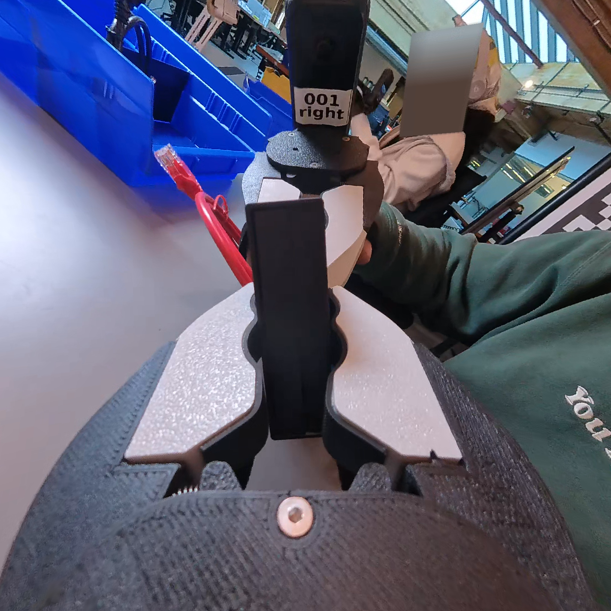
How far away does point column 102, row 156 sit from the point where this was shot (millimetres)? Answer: 299
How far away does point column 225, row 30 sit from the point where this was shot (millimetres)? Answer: 4973
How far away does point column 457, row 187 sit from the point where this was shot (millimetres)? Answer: 1112
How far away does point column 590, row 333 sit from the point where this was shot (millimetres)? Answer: 296
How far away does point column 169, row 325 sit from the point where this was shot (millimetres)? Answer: 222
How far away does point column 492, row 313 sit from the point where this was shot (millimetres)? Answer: 398
